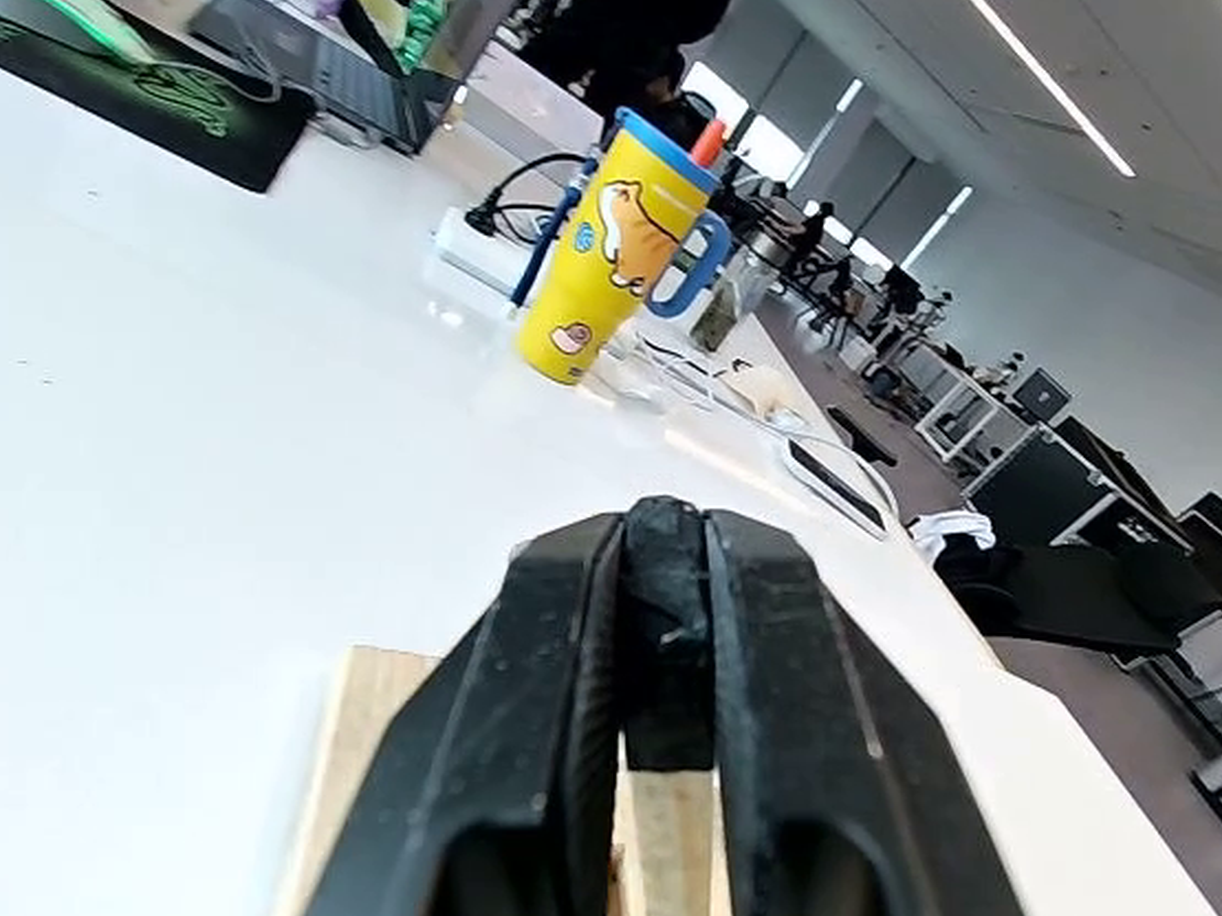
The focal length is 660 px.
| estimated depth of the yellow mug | 505 mm |
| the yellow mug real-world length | 204 mm |
